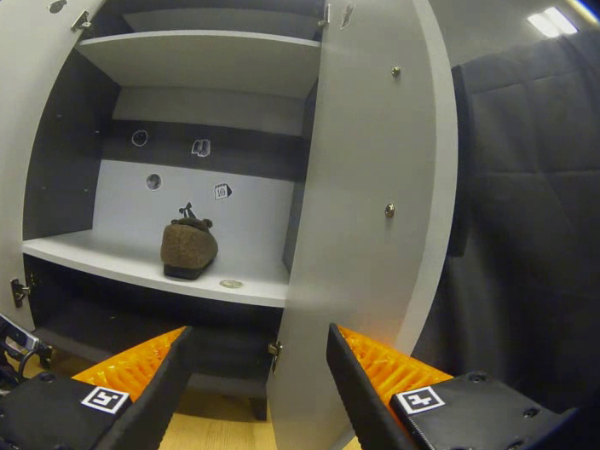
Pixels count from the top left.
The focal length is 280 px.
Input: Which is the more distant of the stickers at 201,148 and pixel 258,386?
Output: the stickers at 201,148
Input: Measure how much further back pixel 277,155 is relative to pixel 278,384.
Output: 33.7 centimeters
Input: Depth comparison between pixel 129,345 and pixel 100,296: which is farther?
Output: pixel 100,296
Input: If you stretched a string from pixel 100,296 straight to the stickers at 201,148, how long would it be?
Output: 50.0 centimeters
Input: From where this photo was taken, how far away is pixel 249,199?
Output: 64.7 centimeters
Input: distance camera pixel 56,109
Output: 30.7 centimeters
